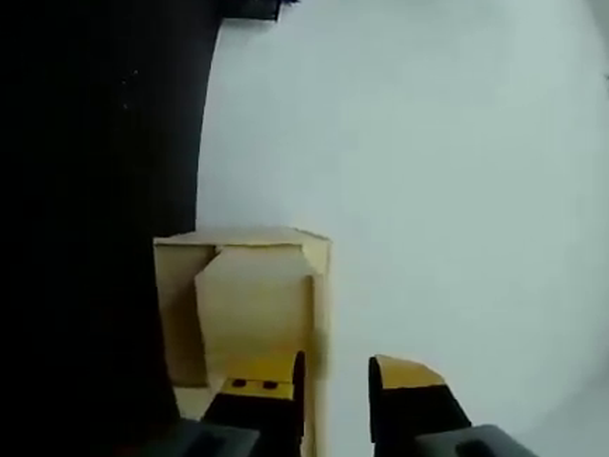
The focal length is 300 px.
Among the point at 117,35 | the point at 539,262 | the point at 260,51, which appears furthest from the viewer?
the point at 539,262

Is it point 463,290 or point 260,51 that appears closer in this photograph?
point 260,51

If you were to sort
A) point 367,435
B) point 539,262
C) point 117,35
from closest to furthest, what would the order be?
point 117,35 < point 367,435 < point 539,262

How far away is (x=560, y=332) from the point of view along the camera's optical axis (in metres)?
0.520

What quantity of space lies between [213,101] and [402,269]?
0.356 meters

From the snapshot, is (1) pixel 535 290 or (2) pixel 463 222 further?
(1) pixel 535 290

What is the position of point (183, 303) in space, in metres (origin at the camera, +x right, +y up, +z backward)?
(-0.070, -0.042, -0.157)

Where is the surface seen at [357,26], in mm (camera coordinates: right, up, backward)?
(76, 326, -394)

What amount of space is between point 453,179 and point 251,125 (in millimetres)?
320

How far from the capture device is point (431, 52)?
1.378ft

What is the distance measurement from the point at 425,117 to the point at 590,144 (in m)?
0.654

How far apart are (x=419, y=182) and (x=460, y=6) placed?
431mm

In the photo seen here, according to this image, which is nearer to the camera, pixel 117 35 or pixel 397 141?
pixel 117 35

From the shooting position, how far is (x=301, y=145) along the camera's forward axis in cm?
38.4

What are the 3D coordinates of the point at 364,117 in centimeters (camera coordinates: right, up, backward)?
(8.4, 15.9, -39.9)

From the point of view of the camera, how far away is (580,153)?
1.718 ft

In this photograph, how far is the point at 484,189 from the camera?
44.5 centimetres

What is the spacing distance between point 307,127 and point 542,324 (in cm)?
66.1

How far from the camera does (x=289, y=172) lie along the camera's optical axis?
0.382 metres

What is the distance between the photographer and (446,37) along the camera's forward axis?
42.6 centimetres

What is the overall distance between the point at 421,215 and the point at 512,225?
222 millimetres

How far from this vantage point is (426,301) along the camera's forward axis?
425 mm

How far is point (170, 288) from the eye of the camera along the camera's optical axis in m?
0.157
